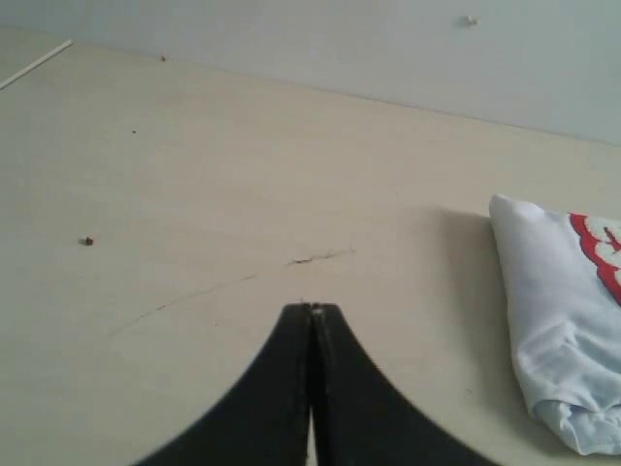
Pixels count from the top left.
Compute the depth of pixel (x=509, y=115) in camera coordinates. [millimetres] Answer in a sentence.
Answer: In this image, the depth of pixel (x=509, y=115) is roughly 663 millimetres.
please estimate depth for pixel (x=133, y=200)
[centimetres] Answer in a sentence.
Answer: Pixel (x=133, y=200) lies at roughly 40.8 centimetres from the camera.
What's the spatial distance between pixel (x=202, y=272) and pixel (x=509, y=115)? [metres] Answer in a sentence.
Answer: Measured in 3D, the distance from pixel (x=202, y=272) to pixel (x=509, y=115) is 0.504 metres.
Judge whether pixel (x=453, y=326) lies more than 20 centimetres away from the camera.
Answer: yes
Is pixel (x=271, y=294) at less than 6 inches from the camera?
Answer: no
